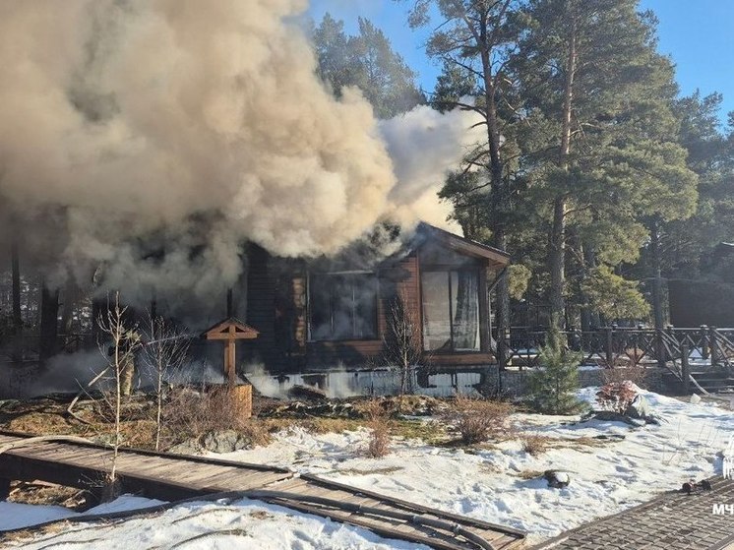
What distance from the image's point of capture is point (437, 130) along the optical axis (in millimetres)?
18312

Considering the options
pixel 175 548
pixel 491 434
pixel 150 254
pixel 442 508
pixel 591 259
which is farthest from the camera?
pixel 591 259

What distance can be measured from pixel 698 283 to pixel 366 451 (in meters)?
28.5

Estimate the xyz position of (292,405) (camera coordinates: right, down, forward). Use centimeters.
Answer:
(-148, 260, 1132)

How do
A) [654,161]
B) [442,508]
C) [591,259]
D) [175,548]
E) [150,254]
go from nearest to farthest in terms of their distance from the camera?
1. [175,548]
2. [442,508]
3. [150,254]
4. [654,161]
5. [591,259]

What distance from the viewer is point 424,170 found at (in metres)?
16.8

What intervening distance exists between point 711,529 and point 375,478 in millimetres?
3512

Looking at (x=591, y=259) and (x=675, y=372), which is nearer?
(x=675, y=372)

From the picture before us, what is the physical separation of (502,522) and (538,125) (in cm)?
1756

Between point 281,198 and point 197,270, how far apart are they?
256cm

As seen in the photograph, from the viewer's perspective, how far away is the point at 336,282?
14.2 meters

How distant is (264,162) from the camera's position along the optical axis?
1336cm

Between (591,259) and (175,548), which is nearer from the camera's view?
(175,548)

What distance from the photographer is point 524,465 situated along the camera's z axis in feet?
25.1

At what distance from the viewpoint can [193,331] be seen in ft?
44.4

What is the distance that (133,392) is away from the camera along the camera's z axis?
11.5 m

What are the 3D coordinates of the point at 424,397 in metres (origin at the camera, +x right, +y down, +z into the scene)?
(1.27, 2.72, 12.60)

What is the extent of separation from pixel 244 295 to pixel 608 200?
12186 mm

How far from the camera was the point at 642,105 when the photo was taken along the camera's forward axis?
21.3m

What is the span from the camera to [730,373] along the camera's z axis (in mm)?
15523

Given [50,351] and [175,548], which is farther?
[50,351]

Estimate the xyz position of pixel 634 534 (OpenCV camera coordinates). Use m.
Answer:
(2.41, 2.34, 5.14)

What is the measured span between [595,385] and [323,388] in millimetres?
7644
